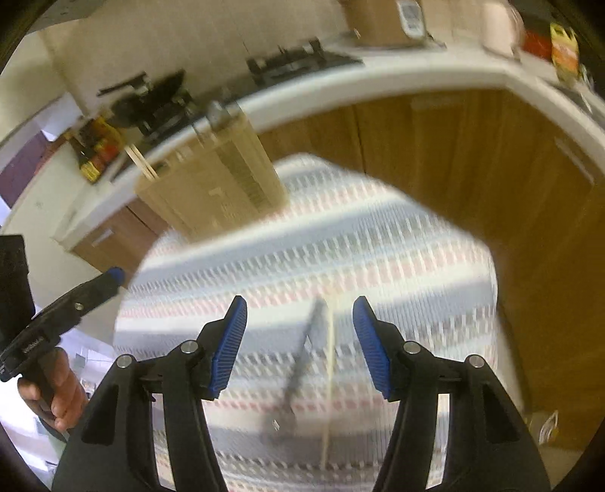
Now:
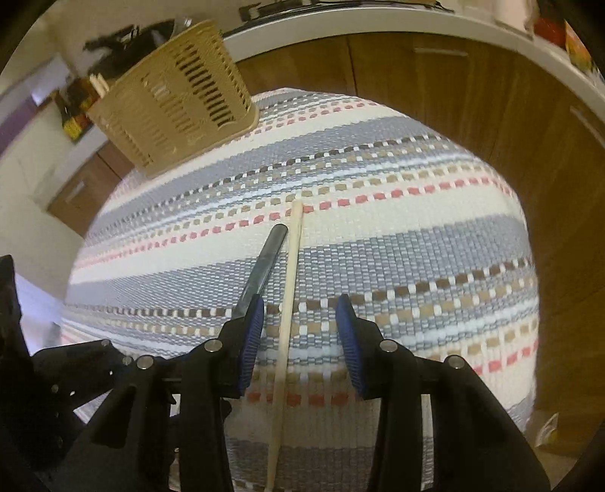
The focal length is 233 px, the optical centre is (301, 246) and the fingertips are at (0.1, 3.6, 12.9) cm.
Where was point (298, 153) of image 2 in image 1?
[324, 236]
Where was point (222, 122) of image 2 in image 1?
[257, 202]
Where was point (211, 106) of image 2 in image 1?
[248, 190]
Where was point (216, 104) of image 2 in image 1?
[253, 188]
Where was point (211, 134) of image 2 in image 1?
[248, 212]
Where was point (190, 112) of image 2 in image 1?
[229, 194]
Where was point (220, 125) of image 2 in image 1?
[256, 204]
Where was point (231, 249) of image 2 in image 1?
[280, 319]
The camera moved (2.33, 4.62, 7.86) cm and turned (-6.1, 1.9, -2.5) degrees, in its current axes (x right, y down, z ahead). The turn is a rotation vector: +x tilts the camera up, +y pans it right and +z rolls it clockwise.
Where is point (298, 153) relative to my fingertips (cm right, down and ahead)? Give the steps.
In image 1: (324, 236)
Lens distortion: too large to triangulate
Depth by eye ≈ 20.4 cm
Right of the camera ≈ -0.3 cm
Down from the camera ≈ -8.5 cm
Offset = (right, down, depth) − fingertips = (-0.3, -8.5, 20.4) − (0.1, 3.6, 12.9) = (-0.4, -12.1, 7.5) cm
Is that point where the fingertips would close? no
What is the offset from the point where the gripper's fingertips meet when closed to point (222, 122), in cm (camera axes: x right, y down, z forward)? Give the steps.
In image 1: (257, 202)
Lens distortion: too large to triangulate
Depth by eye ≈ 23.2 cm
Right of the camera ≈ -9.2 cm
Down from the camera ≈ -14.4 cm
Offset = (right, down, depth) − fingertips = (-9.2, -14.4, 23.2) − (0.1, 3.6, 12.9) = (-9.3, -18.0, 10.3) cm
Is that point where the fingertips would close? no
